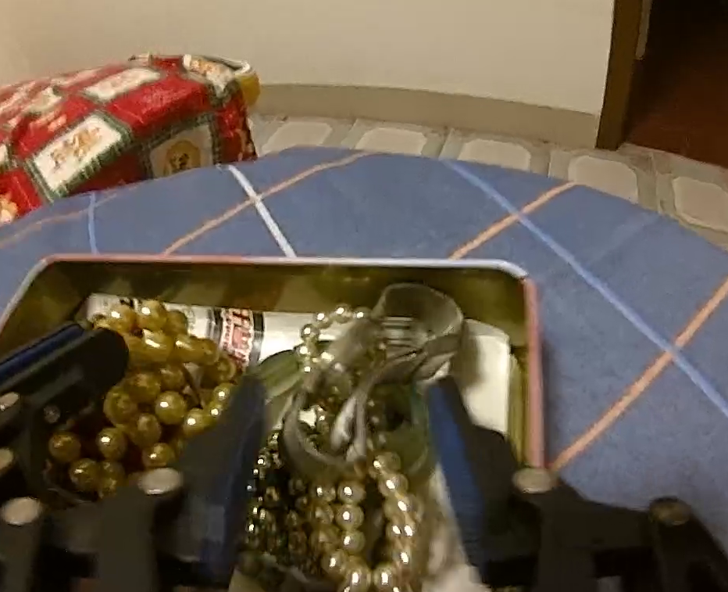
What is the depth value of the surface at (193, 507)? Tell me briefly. Maybe 7.3 cm.
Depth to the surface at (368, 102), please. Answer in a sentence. It's about 135.9 cm away.
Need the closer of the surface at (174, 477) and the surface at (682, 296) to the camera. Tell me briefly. The surface at (174, 477), it seems.
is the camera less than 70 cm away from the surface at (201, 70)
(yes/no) Yes
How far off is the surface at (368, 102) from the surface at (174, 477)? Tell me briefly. Straight line: 142.1 cm.
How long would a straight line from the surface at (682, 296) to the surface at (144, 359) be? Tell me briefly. Somewhere around 20.2 cm.
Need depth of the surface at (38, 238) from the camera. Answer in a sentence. It's roughly 24.8 cm from the lens.
